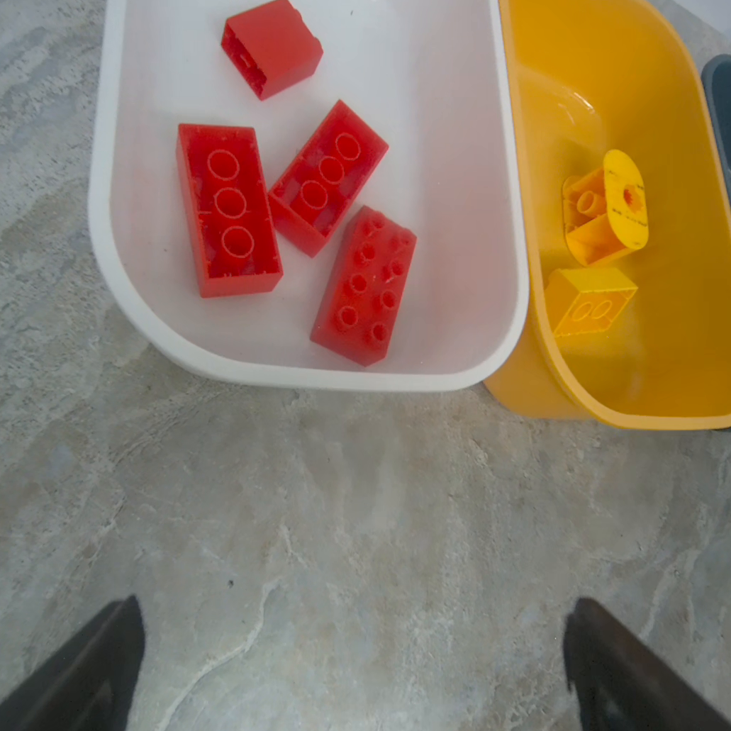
[request] Gripper needs to face the yellow tub at (603, 26). What's the shift across and up/down?
1. 0.162 meters to the right, 0.125 meters down
2. 0.162 meters to the left, 0.125 meters up
3. 0.162 meters to the right, 0.125 meters up
4. 0.162 meters to the left, 0.125 meters down
[reply] 3.
[request] For alignment with the white tub at (449, 101), would you move the gripper left or right?
1. right
2. left
[reply] 1.
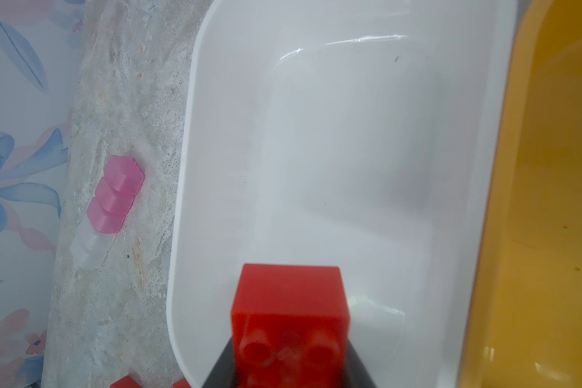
[request] Gripper needs to face the white tub at (337, 132). What's the shift across and up/down?
1. 0.037 meters to the right, 0.048 meters up
2. 0.037 meters to the left, 0.048 meters down
3. 0.037 meters to the left, 0.048 meters up
4. 0.037 meters to the right, 0.048 meters down
[reply] 1.
[request] For alignment with the pink block at (116, 194), would you move the gripper left or right?
1. left
2. right
[reply] 1.
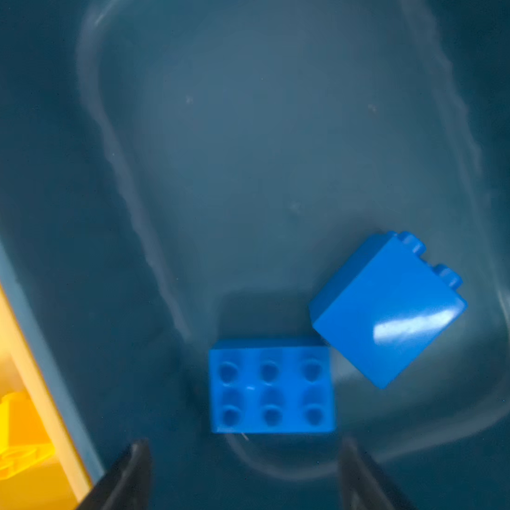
[request] Gripper needs to face the tipped blue brick at (389, 310). What's the shift across and up/down?
1. 0.049 meters to the right, 0.032 meters up
2. 0.049 meters to the left, 0.032 meters up
3. 0.049 meters to the right, 0.032 meters down
4. 0.049 meters to the left, 0.032 meters down
[reply] 1.
[request] For alignment with the teal tub at (304, 144), would you move the gripper left or right?
1. right
2. left
[reply] 1.
